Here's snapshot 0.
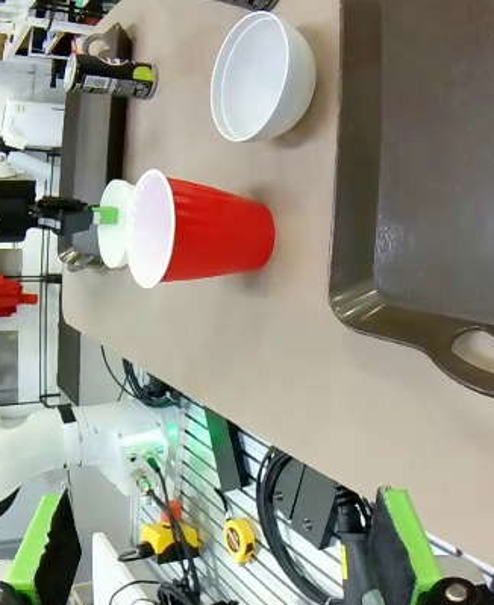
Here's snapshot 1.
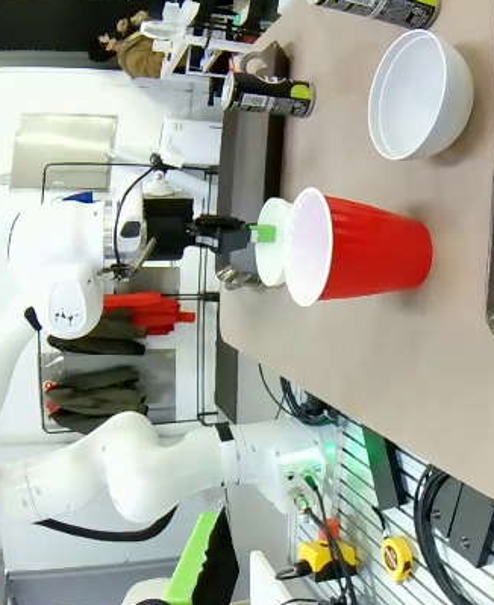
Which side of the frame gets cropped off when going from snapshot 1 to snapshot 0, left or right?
Left
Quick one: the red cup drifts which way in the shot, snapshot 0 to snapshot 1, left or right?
Right
